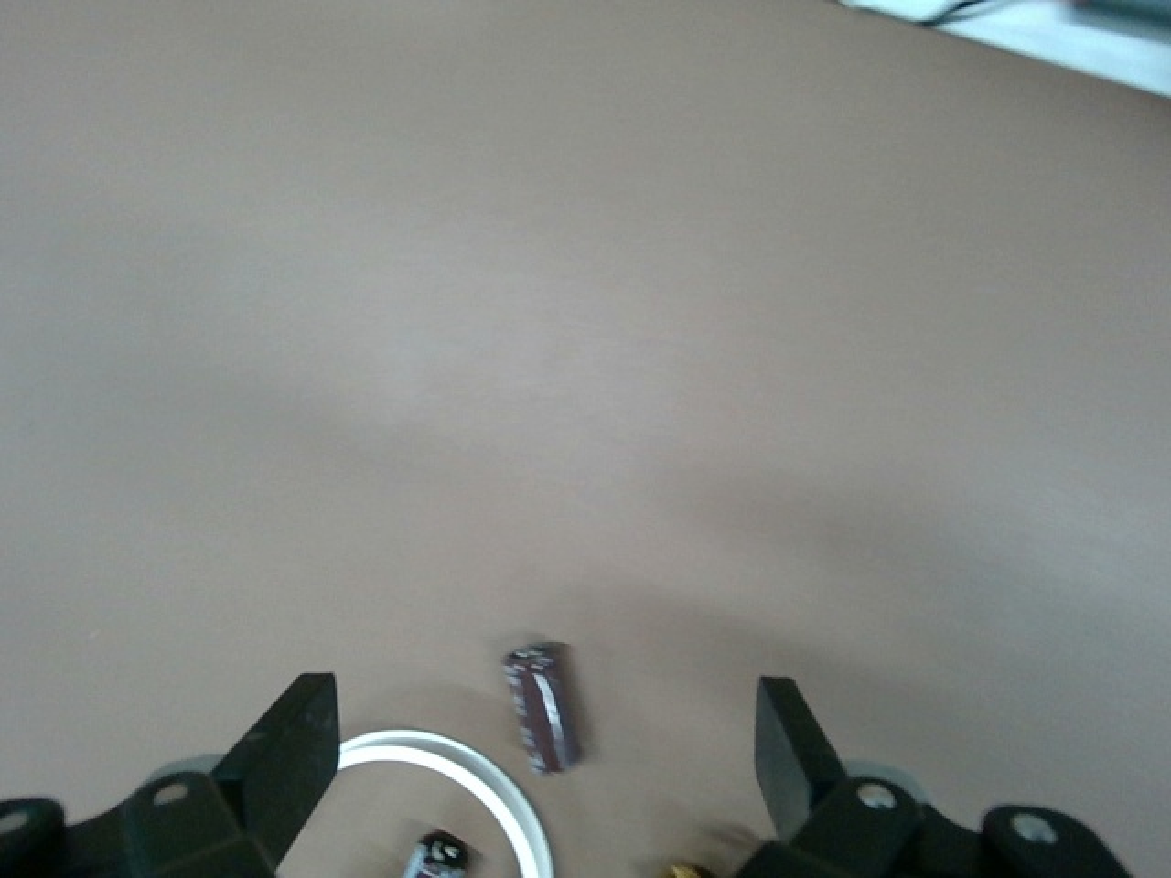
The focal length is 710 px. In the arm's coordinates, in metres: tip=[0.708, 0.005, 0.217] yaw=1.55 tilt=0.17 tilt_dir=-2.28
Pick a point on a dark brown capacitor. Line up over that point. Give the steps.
Dark brown capacitor: pixel (542, 705)
Spot straight below the gripper: (626, 568)
Error right in the picture ≈ -0.044 m
Error up in the picture ≈ -0.068 m
Picture right, in the arm's axes = (cos(yaw), sin(yaw)) = (cos(1.55), sin(1.55)) = (0.021, 1.000)
Picture up, in the arm's axes = (-sin(yaw), cos(yaw)) = (-1.000, 0.021)
Move = error right × picture right + error up × picture up = -0.044 × (0.021, 1.000) + (-0.068) × (-1.000, 0.021) = (0.067, -0.045) m
Target = tip + move = (0.708, 0.005) + (0.067, -0.045) = (0.775, -0.040) m
Distance to move = √(0.067² + (-0.045)²) = 0.081 m
Already lined up (within 0.02 m)? 0.081 ≥ 0.02, so no
